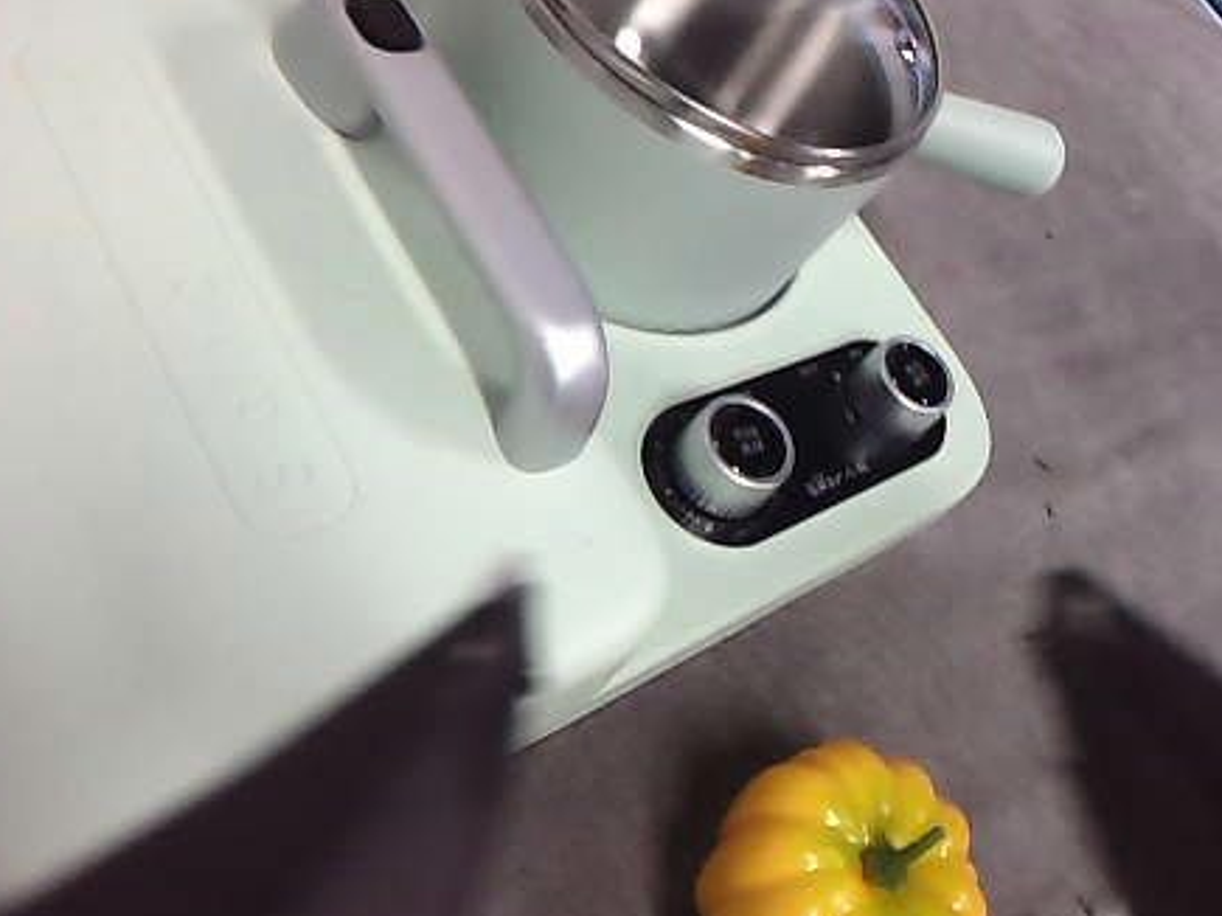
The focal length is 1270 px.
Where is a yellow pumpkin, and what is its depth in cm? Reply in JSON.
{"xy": [838, 875], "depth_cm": 33.7}
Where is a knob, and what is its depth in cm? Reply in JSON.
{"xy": [731, 453], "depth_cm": 37.5}
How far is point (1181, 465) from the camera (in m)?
0.63
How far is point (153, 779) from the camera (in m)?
0.24
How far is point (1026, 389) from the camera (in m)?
0.60
